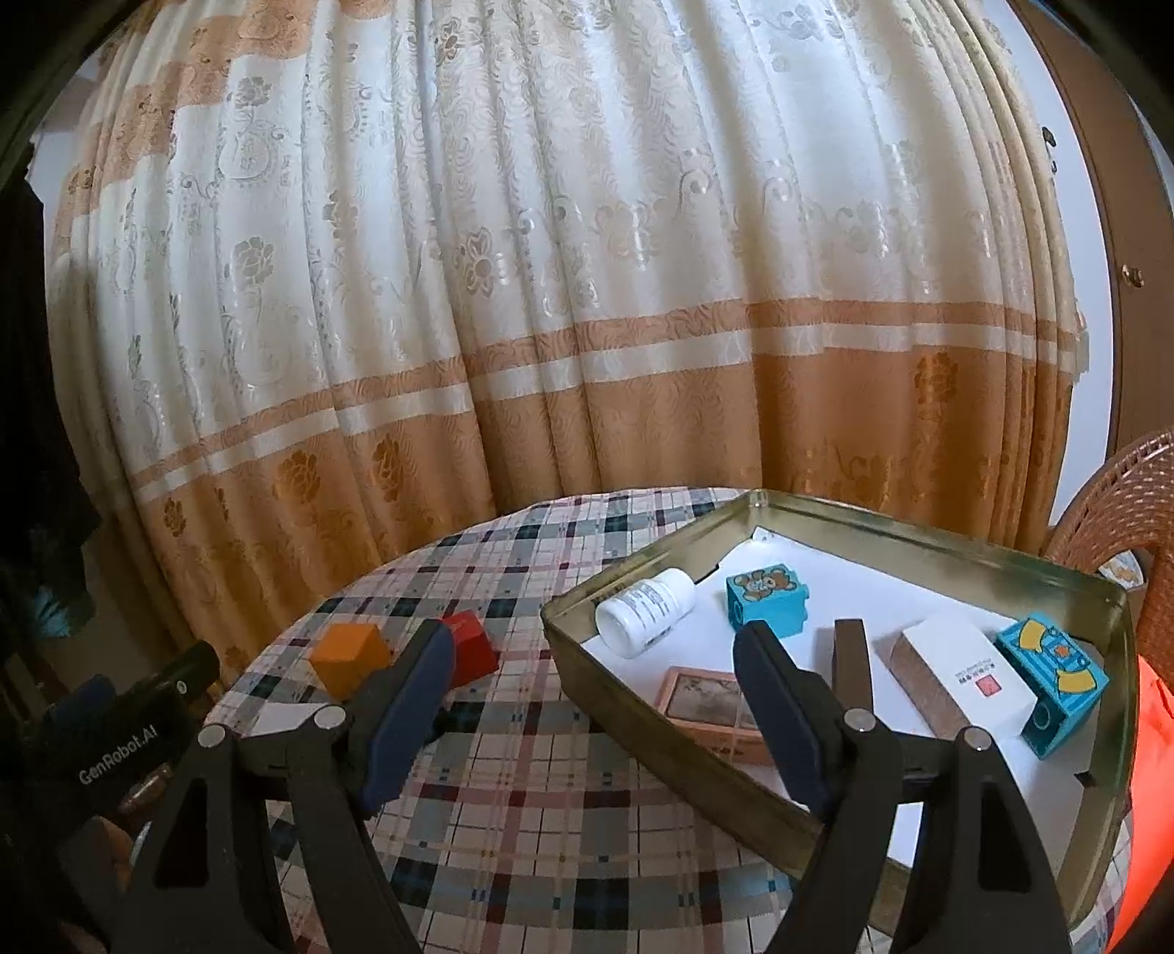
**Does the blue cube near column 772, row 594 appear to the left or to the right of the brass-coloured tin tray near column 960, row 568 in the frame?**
Left

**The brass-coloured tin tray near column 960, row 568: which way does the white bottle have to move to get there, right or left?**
Right

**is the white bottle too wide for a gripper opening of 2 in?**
No

